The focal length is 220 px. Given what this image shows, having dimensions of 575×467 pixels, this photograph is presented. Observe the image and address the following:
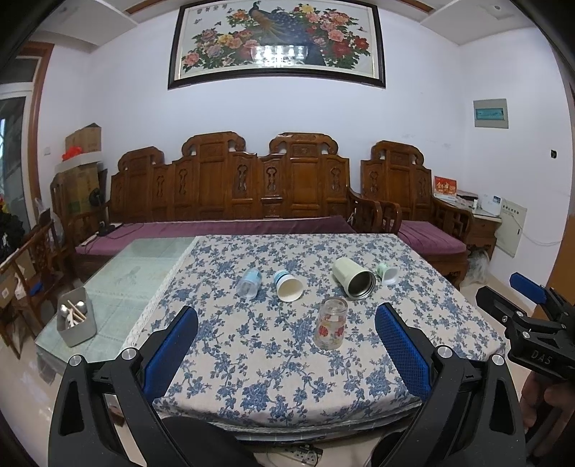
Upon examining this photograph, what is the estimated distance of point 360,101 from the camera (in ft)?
4.769

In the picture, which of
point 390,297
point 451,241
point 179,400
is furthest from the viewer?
point 451,241

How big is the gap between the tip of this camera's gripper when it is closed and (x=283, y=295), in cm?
46.5

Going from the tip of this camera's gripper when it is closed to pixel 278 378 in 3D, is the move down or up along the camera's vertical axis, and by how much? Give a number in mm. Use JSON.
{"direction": "down", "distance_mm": 222}

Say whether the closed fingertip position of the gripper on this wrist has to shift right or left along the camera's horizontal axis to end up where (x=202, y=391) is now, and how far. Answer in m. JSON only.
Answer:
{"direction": "left", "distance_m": 0.157}

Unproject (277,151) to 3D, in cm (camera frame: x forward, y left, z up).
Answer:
(159.1, 7.4, 70.7)

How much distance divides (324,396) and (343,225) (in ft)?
4.216

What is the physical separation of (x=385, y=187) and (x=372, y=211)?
626 millimetres

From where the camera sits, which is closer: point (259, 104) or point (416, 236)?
point (416, 236)

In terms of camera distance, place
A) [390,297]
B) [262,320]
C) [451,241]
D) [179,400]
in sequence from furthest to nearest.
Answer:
1. [451,241]
2. [390,297]
3. [262,320]
4. [179,400]

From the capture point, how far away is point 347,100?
1.457 m

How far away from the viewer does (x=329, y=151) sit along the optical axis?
5.244 feet

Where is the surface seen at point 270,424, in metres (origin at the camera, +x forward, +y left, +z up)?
(0.301, 0.030, -0.326)

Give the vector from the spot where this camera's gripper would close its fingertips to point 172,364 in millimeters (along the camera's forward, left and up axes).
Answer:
(-51, 52, -20)

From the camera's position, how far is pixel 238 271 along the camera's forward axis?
0.726m

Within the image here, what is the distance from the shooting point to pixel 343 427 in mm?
312

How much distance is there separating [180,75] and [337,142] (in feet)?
4.800

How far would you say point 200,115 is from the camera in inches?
57.72

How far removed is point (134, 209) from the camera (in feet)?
5.249

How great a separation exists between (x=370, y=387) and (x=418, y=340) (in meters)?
0.357

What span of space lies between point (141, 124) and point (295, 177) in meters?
1.489

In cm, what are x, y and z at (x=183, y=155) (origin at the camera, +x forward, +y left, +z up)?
(154.9, 83.8, 71.6)

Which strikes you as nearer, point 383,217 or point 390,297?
point 390,297

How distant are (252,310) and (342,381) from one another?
0.962ft

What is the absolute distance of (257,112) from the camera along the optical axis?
148.7 cm

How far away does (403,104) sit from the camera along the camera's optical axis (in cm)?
144.4

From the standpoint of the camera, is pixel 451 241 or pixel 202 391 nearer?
pixel 202 391
